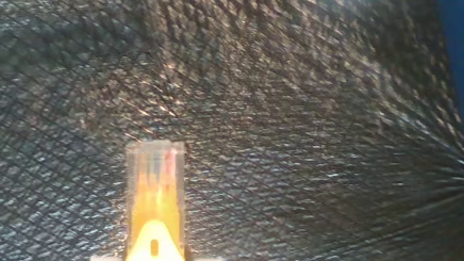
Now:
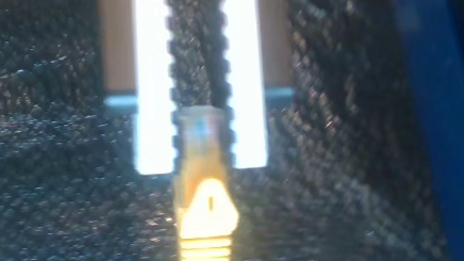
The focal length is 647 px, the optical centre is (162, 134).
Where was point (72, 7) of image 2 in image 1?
out of view
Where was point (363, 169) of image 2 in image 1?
[374, 45]
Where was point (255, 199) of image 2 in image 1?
[256, 83]
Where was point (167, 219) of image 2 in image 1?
[162, 109]
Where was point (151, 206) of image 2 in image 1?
[143, 94]
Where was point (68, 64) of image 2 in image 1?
out of view
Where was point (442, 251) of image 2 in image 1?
[457, 129]
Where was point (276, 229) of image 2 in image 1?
[279, 113]
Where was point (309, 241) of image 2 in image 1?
[315, 125]
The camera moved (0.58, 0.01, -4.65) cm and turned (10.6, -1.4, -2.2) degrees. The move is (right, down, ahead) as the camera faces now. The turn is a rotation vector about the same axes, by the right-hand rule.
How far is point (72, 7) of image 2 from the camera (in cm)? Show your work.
Same point in image 1: out of view, so can't triangulate
Depth by eye ≈ 49.4 cm
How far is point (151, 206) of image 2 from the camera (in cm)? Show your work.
Same point in image 1: (143, 94)
Lens distortion: small
Without the rotation = (143, 94) rotated by (-10.6, 1.4, 2.2) degrees = (158, 214)
Shift in y = 214 - 206 = 8 px, too small to triangulate
Depth by eye ≈ 47.6 cm
